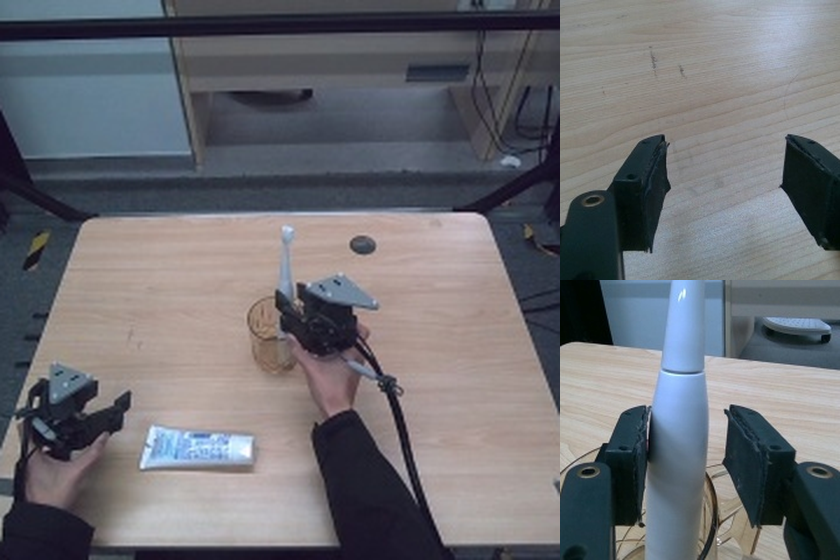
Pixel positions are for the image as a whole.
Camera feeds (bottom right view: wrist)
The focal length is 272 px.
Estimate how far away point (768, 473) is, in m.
0.073
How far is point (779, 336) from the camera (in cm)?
166.3
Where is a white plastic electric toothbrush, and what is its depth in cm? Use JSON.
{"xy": [679, 416], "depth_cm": 9.0}
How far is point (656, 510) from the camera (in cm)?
10.3
